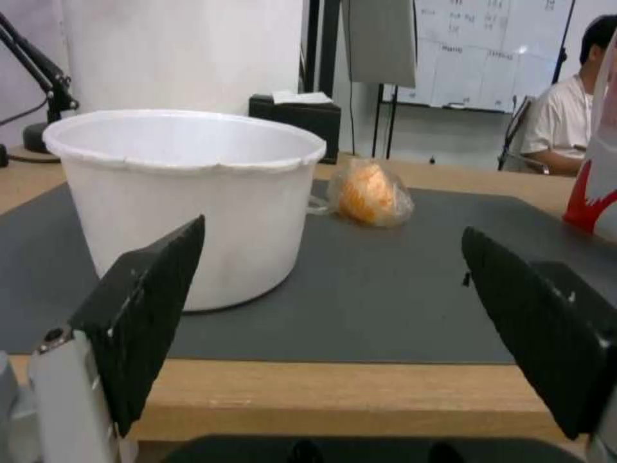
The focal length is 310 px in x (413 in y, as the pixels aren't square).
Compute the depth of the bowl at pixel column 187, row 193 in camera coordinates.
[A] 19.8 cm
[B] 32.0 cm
A
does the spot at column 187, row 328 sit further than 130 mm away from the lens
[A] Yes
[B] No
A
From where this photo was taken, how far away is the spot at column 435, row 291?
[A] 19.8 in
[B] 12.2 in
B
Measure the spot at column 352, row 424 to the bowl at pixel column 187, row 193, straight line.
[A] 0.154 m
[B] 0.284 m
A
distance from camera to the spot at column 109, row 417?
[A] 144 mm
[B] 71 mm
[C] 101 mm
B
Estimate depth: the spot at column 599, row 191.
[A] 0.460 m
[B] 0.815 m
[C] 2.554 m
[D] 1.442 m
A
